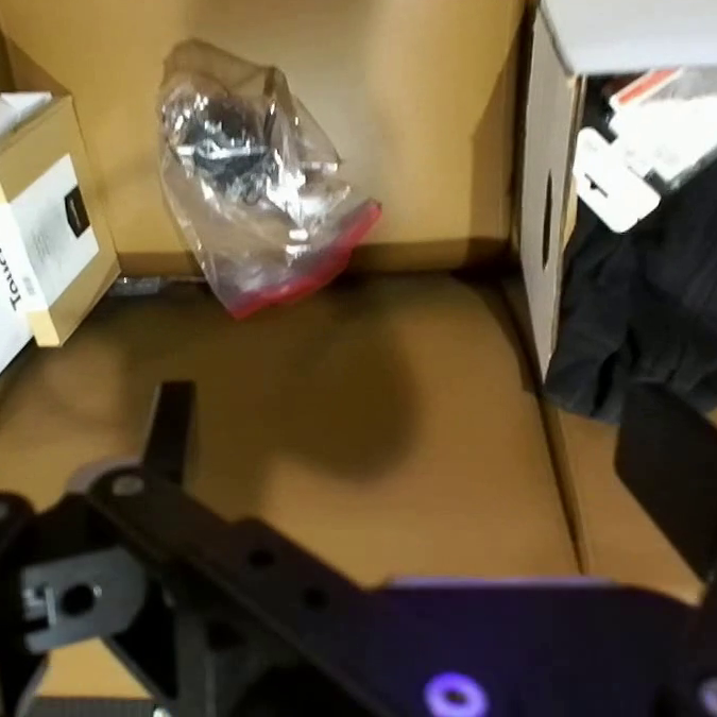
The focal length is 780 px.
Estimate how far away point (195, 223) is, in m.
0.798
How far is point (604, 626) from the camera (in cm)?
9.0
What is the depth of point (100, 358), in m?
0.884
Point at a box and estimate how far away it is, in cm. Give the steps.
Position in the image: (30, 171)
Edge pixels: (18, 128), (77, 324)
Apparent size = sqrt((77 - 18)^2 + (324 - 128)^2) = 205 px
Actual size ≈ 22.1 cm
Depth = focal length * actual size / apparent size = 780 * 22.1 / 205 = 84.1 cm
